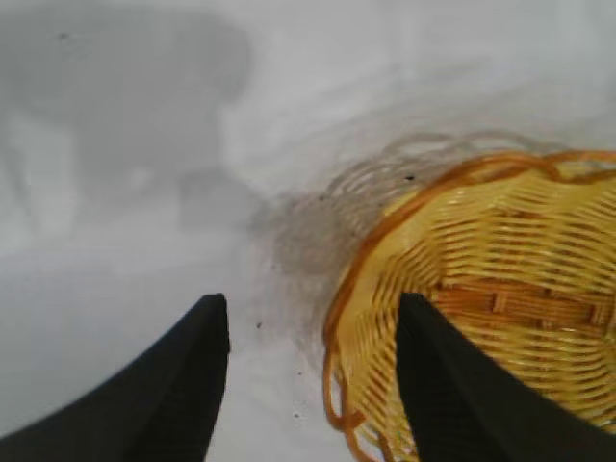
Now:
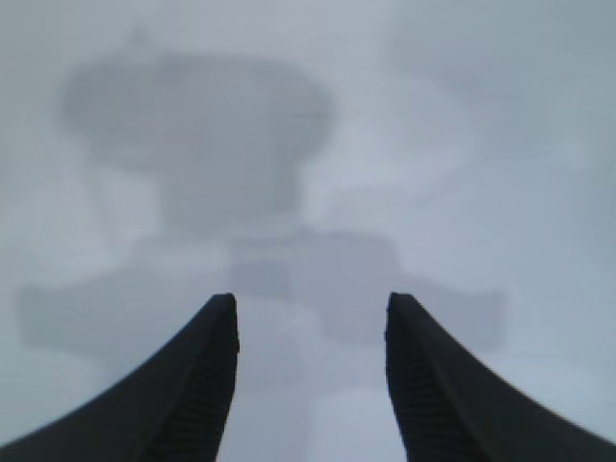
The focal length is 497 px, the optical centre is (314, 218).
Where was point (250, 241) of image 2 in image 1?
out of view
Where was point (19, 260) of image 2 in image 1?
out of view
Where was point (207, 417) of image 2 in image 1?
on the gripper
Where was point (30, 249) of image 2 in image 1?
out of view
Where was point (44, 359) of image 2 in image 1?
out of view
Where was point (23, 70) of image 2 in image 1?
out of view
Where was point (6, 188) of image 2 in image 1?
out of view
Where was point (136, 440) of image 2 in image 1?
on the gripper
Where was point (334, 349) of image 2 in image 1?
out of view
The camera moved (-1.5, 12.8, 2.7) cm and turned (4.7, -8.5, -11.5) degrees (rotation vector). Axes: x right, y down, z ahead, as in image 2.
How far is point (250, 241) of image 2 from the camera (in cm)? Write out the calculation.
Same point in image 1: out of view, so can't triangulate
Depth by eye ~ 16.5 cm
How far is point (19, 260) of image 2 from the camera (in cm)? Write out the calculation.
Same point in image 1: out of view, so can't triangulate
Depth by eye ~ 16.6 cm
